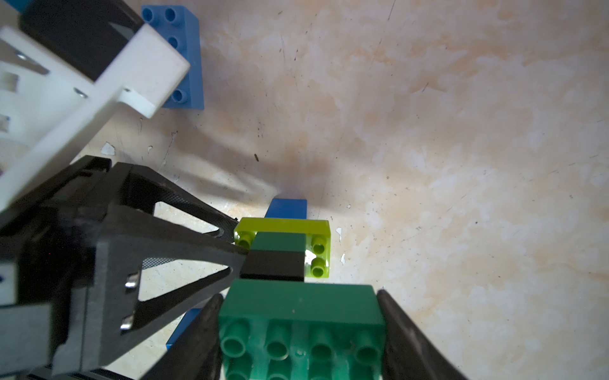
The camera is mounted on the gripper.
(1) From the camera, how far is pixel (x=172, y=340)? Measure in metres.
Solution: 0.198 metres
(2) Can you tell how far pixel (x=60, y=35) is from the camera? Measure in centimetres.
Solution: 7.3 centimetres
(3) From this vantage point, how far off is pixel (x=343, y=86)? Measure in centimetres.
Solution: 16.9 centimetres
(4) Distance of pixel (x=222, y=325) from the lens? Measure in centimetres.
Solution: 8.0 centimetres
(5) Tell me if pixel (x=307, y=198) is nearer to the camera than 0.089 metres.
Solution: no
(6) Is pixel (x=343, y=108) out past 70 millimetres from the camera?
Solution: yes
